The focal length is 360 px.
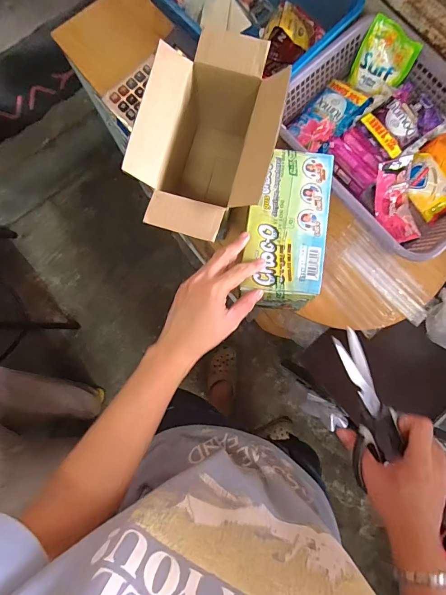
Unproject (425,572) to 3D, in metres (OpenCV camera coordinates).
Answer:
(0.199, 0.271, 0.358)

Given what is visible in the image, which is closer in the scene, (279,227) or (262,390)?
(279,227)

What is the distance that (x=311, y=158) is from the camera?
1.598ft

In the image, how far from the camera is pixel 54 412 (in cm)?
90.1

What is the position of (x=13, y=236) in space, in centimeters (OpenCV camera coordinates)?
(-78.6, -23.0, 136.6)

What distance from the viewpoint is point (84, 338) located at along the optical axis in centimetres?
134.8

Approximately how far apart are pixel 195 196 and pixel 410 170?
0.356 m

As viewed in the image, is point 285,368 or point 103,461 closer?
point 103,461

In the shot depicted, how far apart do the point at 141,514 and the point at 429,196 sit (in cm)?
60.5

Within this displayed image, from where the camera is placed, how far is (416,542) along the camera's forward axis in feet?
1.211

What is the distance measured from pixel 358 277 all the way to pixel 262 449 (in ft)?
1.012

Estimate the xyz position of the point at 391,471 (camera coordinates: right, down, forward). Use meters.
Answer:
(0.184, 0.190, 0.398)

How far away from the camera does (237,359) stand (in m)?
1.261

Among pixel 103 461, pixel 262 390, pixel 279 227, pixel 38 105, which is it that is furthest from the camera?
pixel 38 105

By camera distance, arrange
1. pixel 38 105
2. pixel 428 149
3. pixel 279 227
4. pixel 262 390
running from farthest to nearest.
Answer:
pixel 38 105
pixel 262 390
pixel 428 149
pixel 279 227

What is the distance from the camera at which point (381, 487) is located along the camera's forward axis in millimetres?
399

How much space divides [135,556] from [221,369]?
999 mm

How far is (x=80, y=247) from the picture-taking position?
54.56 inches

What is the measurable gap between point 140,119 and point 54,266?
1057 millimetres

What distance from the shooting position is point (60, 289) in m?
1.366

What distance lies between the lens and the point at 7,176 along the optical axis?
3.978 feet

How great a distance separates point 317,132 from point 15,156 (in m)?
1.045
